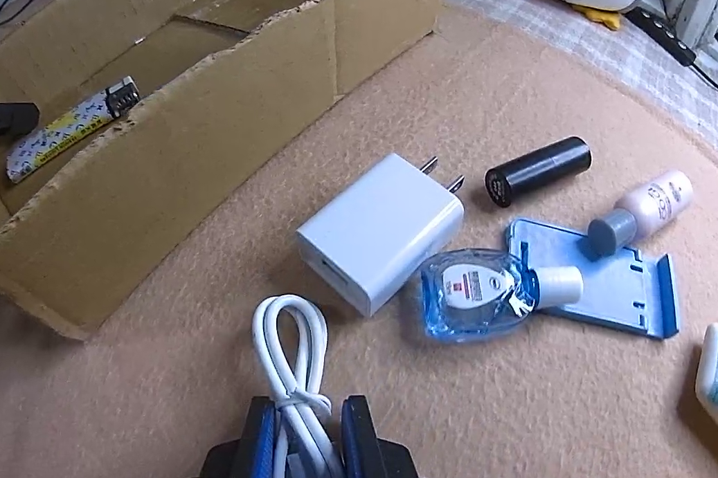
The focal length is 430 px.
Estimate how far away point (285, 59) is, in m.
0.133
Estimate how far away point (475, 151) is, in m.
0.168
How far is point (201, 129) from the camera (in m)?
0.126
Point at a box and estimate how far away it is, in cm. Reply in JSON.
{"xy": [245, 22], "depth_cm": 21.4}
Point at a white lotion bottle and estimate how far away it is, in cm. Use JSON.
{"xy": [649, 206], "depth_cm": 12.6}
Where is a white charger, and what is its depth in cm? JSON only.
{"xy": [368, 241], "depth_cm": 13.0}
